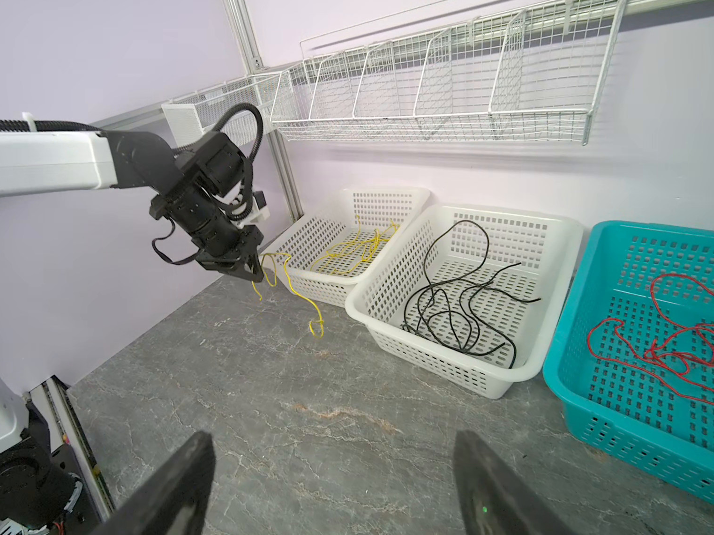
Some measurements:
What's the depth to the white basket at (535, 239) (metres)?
0.567
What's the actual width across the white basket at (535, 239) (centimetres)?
26.3
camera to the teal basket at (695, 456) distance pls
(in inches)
10.0
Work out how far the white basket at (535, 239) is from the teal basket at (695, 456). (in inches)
14.7
